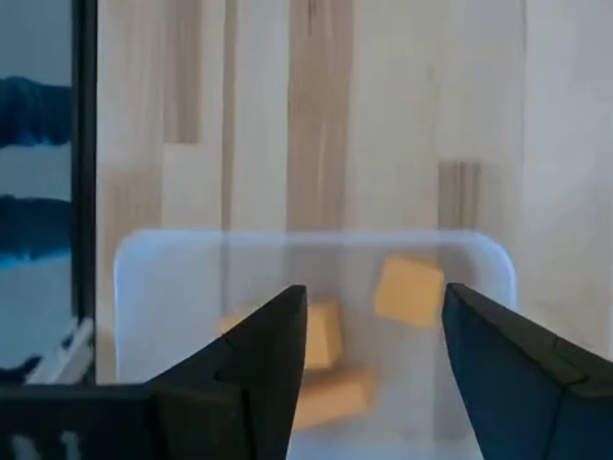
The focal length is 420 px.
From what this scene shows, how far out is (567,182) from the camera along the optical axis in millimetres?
205

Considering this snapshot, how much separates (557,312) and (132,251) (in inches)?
8.70

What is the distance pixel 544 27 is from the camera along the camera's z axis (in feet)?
0.681

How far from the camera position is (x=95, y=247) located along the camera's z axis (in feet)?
0.984

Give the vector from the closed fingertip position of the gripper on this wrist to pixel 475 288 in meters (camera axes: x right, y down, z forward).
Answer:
(0.074, 0.012, 0.112)

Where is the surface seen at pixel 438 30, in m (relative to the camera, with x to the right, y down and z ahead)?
(0.074, -0.111, 0.225)

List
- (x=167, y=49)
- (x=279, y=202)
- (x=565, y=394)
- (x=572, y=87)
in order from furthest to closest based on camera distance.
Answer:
(x=167, y=49)
(x=279, y=202)
(x=572, y=87)
(x=565, y=394)

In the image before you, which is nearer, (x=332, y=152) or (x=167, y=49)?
(x=332, y=152)

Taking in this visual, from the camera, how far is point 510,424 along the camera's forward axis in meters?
0.069

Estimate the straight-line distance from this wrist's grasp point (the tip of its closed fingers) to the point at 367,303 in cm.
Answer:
13.4

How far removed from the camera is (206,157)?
271 millimetres

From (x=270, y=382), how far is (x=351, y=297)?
6.88 inches

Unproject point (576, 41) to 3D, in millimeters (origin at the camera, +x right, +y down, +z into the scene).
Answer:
(140, -98, 203)

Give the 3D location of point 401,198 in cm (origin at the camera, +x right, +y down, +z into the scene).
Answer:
(5.4, -1.8, 23.2)

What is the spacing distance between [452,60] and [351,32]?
0.061m

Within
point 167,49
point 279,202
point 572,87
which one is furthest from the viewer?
point 167,49

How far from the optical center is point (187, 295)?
276 mm

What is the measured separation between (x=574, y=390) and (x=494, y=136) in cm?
18.9

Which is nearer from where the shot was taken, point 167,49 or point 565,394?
point 565,394

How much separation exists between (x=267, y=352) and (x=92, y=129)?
0.926 feet

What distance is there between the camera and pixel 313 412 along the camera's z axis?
0.708 feet

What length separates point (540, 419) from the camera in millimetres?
60

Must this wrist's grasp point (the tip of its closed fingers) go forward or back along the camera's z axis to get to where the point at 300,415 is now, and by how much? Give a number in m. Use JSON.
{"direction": "forward", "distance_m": 0.110}

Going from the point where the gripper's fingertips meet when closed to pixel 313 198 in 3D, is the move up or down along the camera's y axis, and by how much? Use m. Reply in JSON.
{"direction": "up", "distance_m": 0.038}

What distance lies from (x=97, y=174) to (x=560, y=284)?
301 mm

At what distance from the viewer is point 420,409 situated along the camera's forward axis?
0.229 m

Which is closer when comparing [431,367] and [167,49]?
[431,367]
